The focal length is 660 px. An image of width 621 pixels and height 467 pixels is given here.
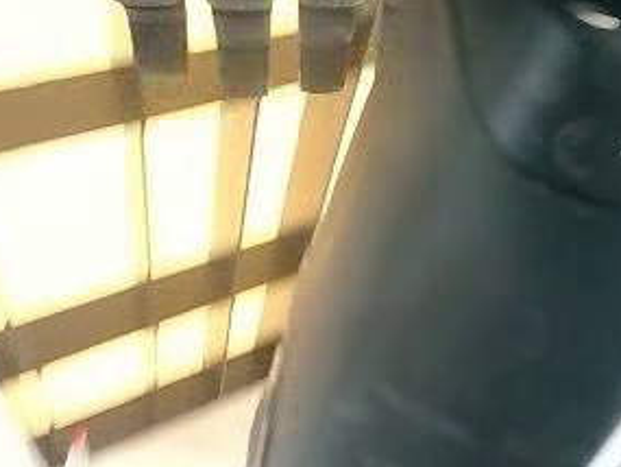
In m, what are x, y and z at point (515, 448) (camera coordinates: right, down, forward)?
(0.021, 0.021, 0.070)

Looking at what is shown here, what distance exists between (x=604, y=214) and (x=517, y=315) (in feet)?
0.04

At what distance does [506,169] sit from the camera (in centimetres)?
5.5

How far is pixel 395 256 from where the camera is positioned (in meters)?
0.06

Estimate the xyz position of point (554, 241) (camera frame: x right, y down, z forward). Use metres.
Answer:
(0.021, 0.001, 0.057)

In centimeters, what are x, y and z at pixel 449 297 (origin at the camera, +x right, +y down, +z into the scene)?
(1.3, 0.6, 6.2)

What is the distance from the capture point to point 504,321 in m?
0.06

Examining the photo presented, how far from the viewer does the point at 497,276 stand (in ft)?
0.20

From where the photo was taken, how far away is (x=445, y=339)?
6.4cm

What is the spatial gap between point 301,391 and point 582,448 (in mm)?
30

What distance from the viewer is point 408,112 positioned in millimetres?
59

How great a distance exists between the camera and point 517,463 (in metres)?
0.07

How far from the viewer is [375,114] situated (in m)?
0.06

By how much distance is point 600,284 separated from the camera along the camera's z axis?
0.06m
